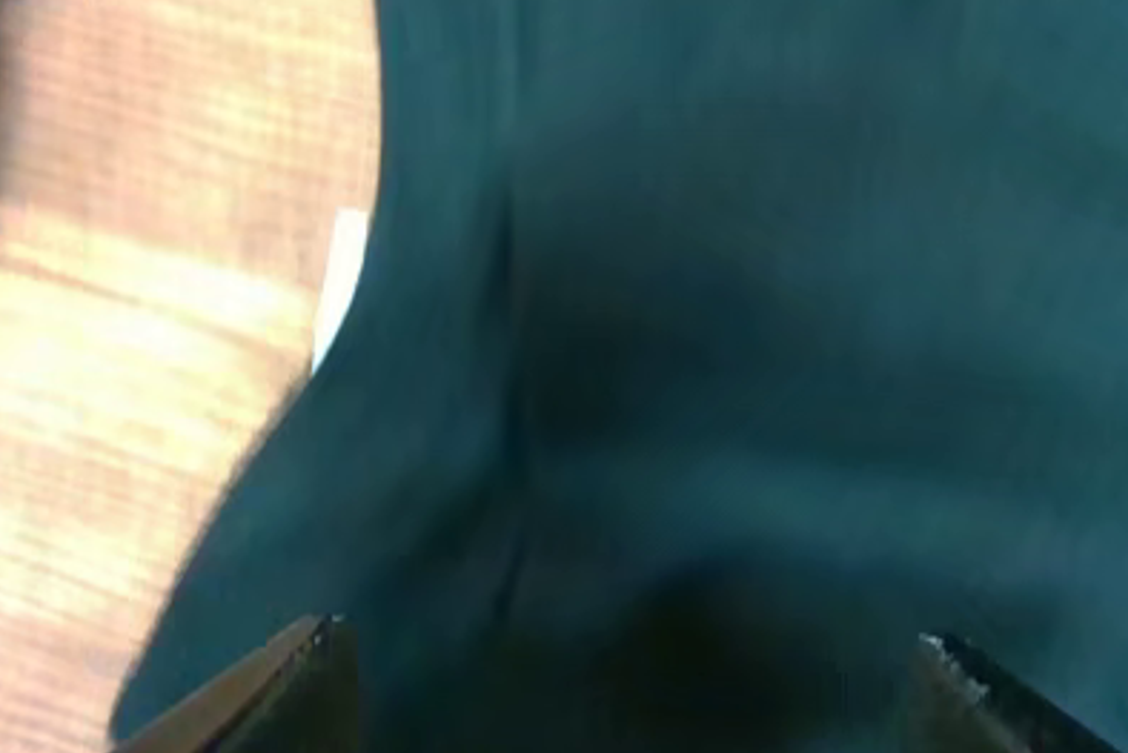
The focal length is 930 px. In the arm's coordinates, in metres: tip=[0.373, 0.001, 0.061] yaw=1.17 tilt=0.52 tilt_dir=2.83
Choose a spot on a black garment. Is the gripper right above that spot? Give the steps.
Black garment: at (954, 290)
Where the gripper would land: (649, 557)
Error right in the picture ≈ 0.053 m
Error up in the picture ≈ 0.047 m
Picture right, in the arm's axes = (cos(yaw), sin(yaw)) = (cos(1.17), sin(1.17)) = (0.390, 0.921)
Picture up, in the arm's axes = (-sin(yaw), cos(yaw)) = (-0.921, 0.390)
Move = error right · picture right + error up · picture up = 0.053 · (0.390, 0.921) + 0.047 · (-0.921, 0.390) = (-0.023, 0.067) m
Goal = tip + move = (0.373, 0.001) + (-0.023, 0.067) = (0.350, 0.068) m
Distance to move = √((-0.023)² + 0.067²) = 0.071 m
Lined up (within 0.02 m)? 0.071 ≥ 0.02, so no
